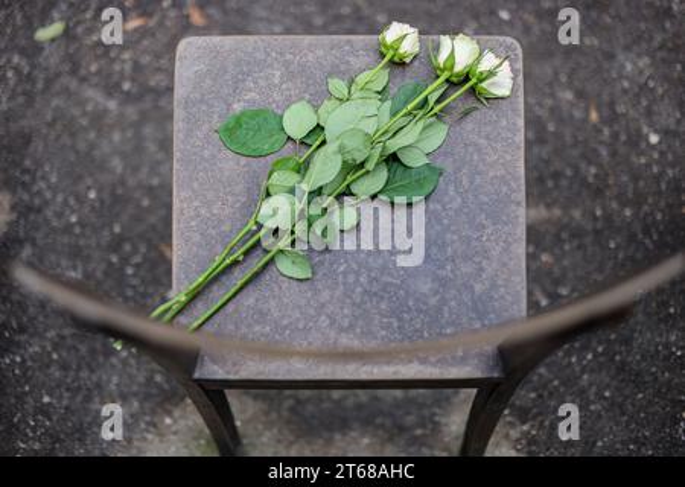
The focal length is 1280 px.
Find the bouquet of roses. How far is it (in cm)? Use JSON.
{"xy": [346, 154], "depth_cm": 144.0}
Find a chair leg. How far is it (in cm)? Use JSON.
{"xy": [486, 416], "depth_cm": 166.8}
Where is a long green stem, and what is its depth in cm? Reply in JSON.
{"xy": [213, 274], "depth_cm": 149.7}
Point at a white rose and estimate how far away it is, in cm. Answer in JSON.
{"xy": [455, 57], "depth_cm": 148.4}
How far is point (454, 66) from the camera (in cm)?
148.7
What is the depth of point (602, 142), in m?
2.024
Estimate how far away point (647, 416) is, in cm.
196.6
